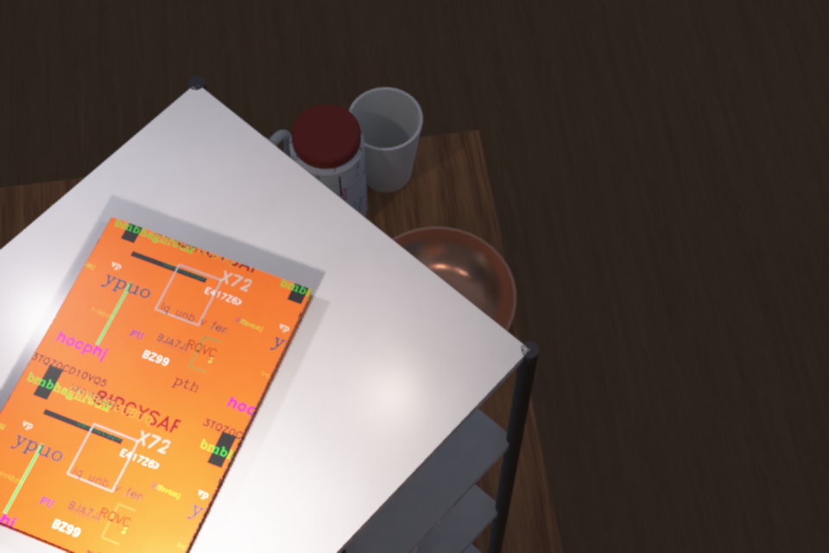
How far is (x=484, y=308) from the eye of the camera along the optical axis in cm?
149.8

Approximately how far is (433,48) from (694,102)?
491 mm

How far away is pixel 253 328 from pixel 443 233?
1.892ft

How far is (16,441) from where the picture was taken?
0.92 m

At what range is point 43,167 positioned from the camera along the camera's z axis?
2.65m

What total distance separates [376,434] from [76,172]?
1.83m

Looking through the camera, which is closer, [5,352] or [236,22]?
[5,352]

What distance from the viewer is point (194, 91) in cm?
104.9

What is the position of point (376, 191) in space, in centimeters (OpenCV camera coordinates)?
(-4.0, -8.9, 156.8)

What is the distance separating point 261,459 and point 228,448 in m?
0.02

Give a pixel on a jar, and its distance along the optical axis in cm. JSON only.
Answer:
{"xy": [332, 152], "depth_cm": 141.2}

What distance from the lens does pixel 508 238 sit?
2587 mm

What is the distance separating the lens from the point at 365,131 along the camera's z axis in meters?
1.55

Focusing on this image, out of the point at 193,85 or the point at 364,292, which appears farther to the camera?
the point at 193,85

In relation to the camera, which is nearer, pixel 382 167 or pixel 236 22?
pixel 382 167

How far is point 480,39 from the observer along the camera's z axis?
2.78 meters

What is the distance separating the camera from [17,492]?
0.90m

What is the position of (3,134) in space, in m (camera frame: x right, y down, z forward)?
(-0.738, -0.255, 2.681)
